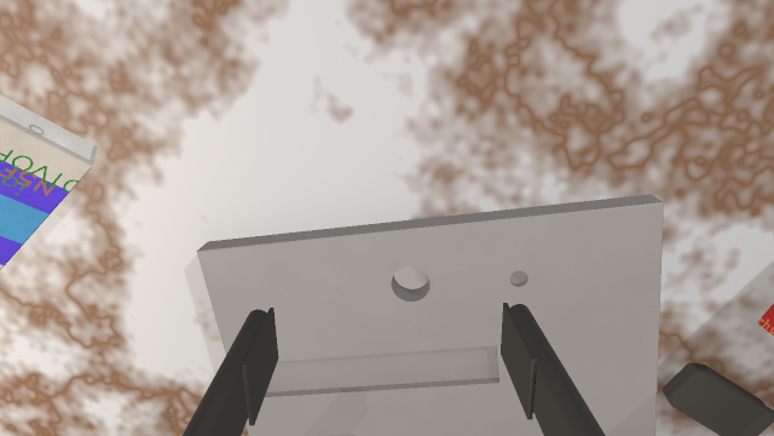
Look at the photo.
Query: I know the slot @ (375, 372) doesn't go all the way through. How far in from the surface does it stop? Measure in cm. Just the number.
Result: 0.4
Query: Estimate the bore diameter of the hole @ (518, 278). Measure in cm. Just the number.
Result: 0.8
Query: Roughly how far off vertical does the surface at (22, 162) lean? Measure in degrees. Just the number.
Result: 58
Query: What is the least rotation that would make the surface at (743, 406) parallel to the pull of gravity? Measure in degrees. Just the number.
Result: 89
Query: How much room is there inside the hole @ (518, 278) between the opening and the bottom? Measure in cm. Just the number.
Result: 0.3
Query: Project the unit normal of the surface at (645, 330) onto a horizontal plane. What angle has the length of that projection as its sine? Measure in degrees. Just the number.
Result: 0
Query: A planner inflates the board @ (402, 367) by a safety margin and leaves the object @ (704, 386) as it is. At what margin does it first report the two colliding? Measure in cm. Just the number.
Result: 0.7
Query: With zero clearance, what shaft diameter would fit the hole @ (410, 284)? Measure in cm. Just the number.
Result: 1.8
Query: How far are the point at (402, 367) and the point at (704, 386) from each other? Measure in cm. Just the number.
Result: 14.9
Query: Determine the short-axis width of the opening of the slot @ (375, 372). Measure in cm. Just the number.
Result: 2.2
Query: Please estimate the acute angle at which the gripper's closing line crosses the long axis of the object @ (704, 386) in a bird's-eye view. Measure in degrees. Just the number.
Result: 33
